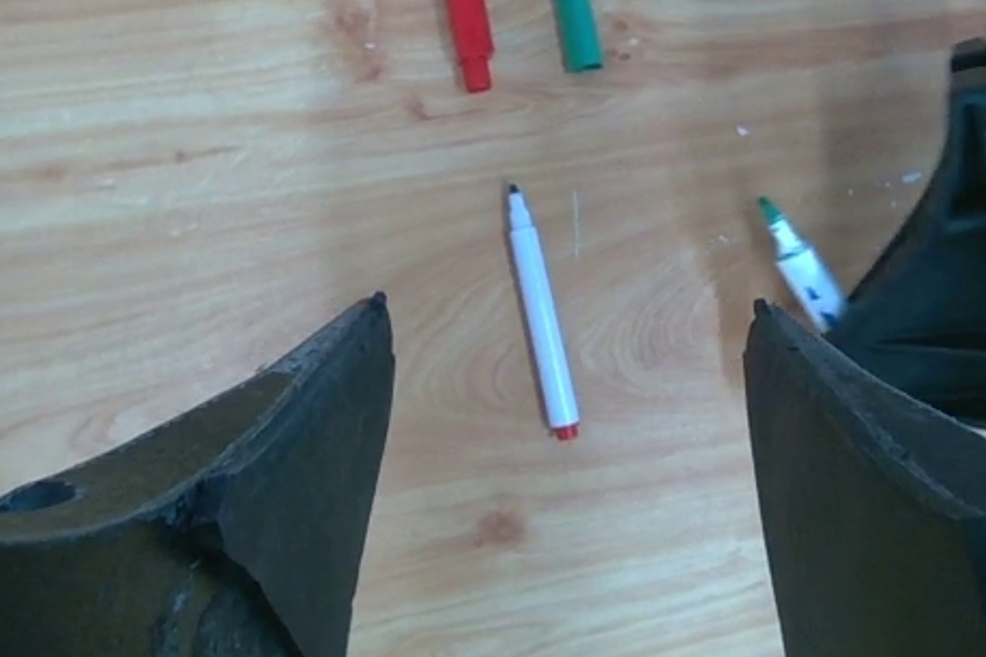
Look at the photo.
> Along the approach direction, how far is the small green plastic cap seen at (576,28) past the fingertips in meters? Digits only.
0.170
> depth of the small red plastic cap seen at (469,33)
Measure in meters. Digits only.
0.307
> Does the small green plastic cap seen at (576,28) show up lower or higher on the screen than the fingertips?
higher
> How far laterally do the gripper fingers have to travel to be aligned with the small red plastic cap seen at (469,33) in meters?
0.036 left
